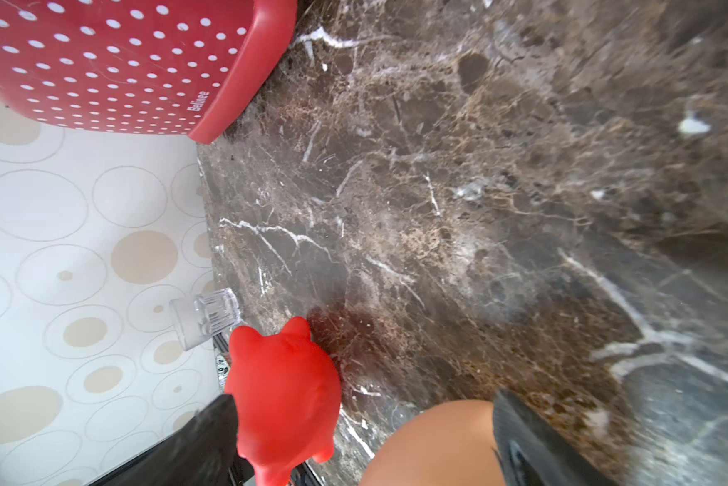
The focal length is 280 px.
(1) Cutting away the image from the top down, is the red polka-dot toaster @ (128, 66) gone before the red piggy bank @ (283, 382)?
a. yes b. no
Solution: a.
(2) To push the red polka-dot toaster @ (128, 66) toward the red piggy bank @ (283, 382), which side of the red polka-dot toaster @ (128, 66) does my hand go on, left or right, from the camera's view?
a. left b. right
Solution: a.
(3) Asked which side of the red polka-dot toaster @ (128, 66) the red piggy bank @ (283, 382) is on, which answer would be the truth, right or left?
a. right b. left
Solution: a.
